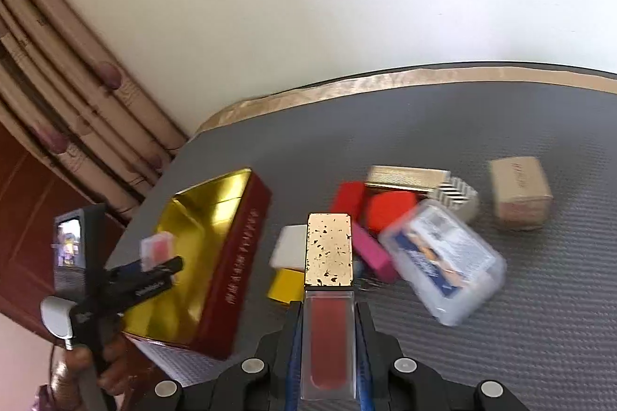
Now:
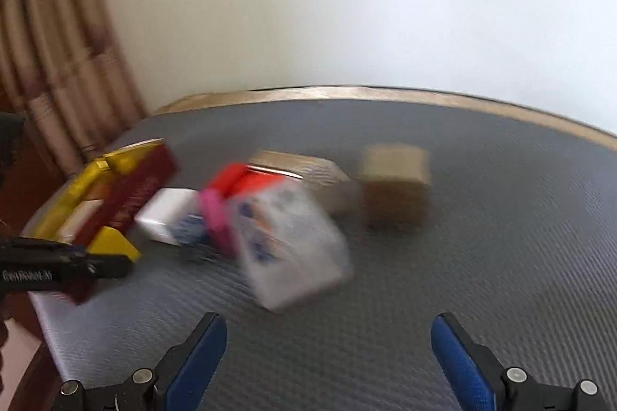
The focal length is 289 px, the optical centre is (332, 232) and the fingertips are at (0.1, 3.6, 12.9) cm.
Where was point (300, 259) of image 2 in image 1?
[475, 284]
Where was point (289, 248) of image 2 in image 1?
[465, 276]
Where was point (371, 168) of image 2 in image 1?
[500, 185]
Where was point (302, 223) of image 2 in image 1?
[466, 250]
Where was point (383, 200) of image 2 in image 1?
[518, 214]
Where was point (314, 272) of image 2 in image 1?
[482, 291]
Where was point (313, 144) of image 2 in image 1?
[405, 145]
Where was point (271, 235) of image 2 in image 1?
[445, 267]
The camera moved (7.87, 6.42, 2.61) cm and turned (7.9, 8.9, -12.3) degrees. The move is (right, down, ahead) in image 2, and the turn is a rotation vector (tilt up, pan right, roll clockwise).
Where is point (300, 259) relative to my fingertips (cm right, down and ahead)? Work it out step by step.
Same point in image 1: (475, 284)
Lens distortion: too large to triangulate
Estimated depth ≈ 17.2 cm
Right of the camera = (x − centre x) × depth ÷ focal length = (300 − 332) × 17.2 ÷ 289 = -1.9 cm
Down from the camera = (y − centre y) × depth ÷ focal length = (259 − 232) × 17.2 ÷ 289 = 1.6 cm
From the fingertips = (right, down, depth) − fingertips = (-1.9, 1.6, 17.2) − (0.1, 3.6, 12.9) = (-2.0, -2.0, 4.3) cm
Between the fingers? no
